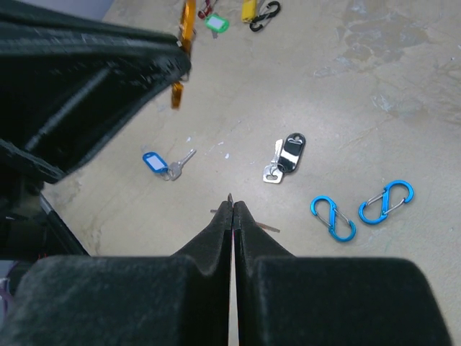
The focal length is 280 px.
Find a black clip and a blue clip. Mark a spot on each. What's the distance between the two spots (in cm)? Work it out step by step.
Black clip: at (268, 14), depth ≈ 38.7 cm
Blue clip: at (385, 208), depth ≈ 25.5 cm
Difference across the image ≈ 26.8 cm
Depth difference = 38.7 − 25.5 = 13.2 cm
Straight-line distance = √(difference across the image² + depth difference²) = √(26.8² + 13.2²) = 29.9 cm
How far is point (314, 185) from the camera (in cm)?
29.7
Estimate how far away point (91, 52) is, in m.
0.108
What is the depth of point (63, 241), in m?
0.448
